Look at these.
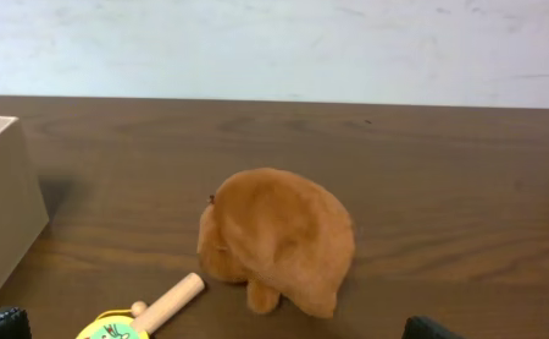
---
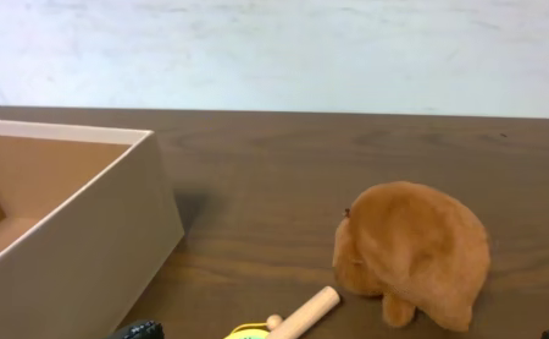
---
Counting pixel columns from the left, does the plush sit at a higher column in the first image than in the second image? no
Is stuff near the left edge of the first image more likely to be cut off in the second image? no
